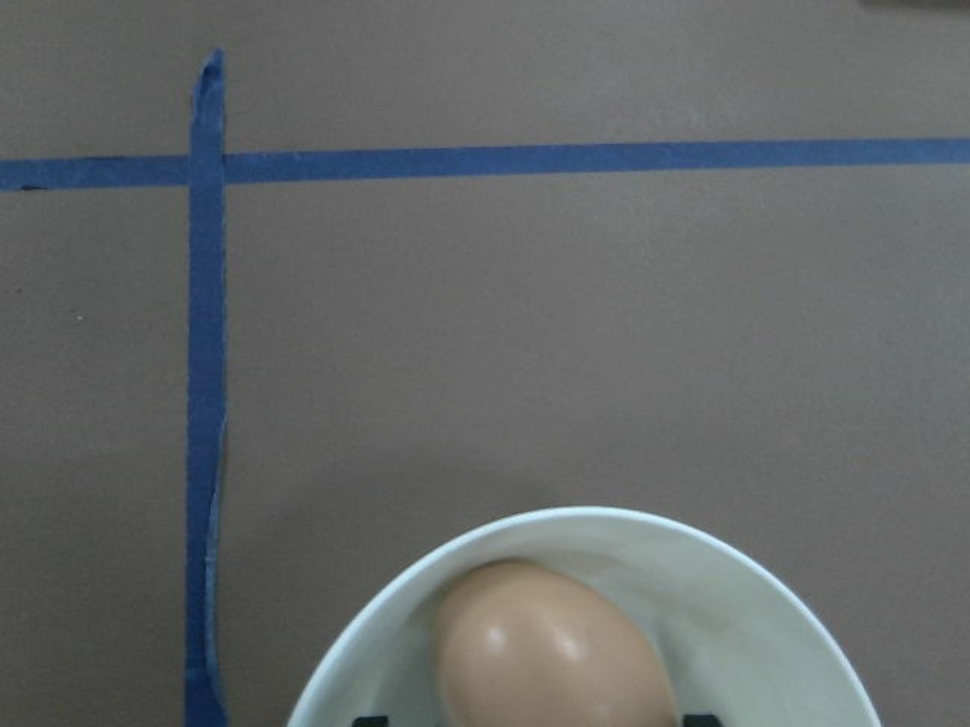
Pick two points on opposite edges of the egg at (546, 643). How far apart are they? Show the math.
True size ≈ 4.7 cm
Opposite edges: (437, 643), (650, 643)
Apparent size = 650 − 437 = 213 px
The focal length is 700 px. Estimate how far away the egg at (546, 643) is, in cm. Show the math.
Depth = focal length × true size / apparent size = 700 × 4.7 / 213 = 15.4 cm
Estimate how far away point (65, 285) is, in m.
0.193
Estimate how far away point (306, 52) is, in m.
0.224
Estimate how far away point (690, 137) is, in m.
0.234
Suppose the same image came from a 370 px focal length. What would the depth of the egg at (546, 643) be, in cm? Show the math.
Depth = focal length × true size / apparent size = 370 × 4.7 / 213 = 8.2 cm
